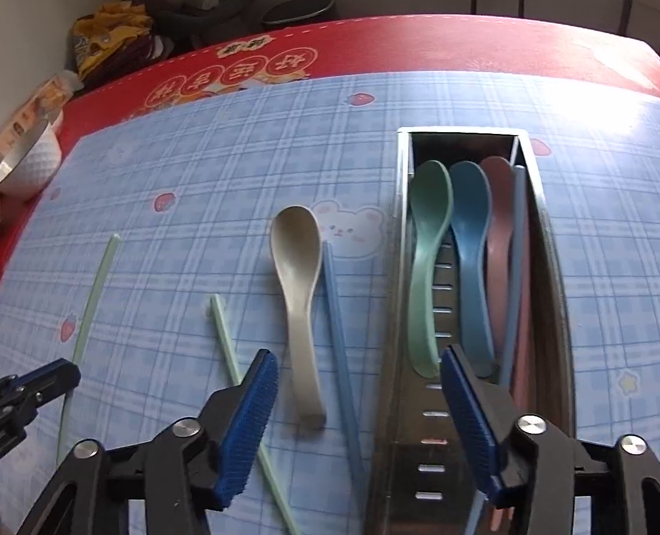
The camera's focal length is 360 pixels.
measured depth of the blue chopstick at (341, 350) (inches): 8.3
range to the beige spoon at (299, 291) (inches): 8.9
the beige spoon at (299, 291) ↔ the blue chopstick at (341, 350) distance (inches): 1.8
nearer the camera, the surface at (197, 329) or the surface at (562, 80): surface at (197, 329)
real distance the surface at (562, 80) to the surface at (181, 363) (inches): 18.6
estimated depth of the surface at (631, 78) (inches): 11.7
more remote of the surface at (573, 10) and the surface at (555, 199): surface at (573, 10)
